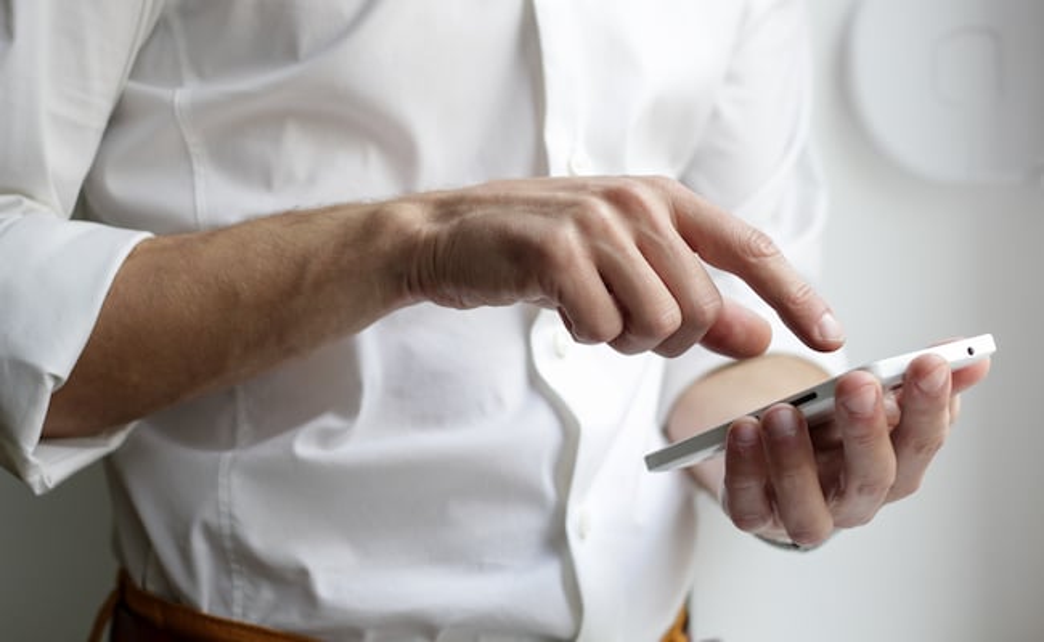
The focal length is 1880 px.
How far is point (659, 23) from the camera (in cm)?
82.2
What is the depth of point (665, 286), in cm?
63.0
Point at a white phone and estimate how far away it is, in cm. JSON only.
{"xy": [819, 402], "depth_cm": 67.1}
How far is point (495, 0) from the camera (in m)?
0.768
